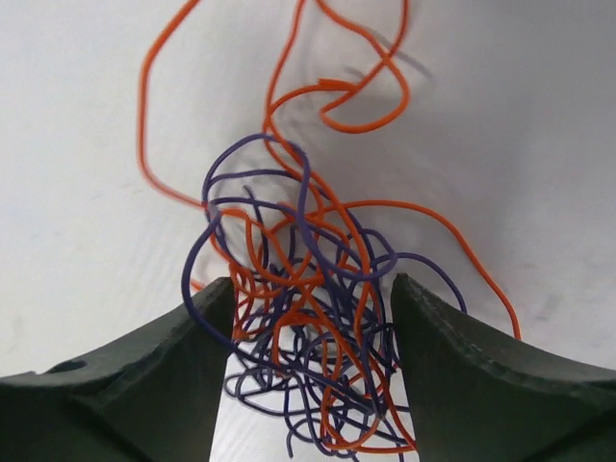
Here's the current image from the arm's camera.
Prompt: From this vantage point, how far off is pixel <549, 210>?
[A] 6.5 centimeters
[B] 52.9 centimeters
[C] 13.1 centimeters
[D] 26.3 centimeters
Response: [C] 13.1 centimeters

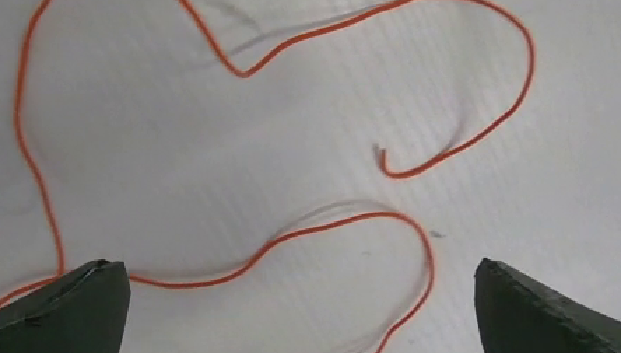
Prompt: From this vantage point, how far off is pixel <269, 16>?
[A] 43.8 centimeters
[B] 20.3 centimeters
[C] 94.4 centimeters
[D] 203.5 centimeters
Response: [B] 20.3 centimeters

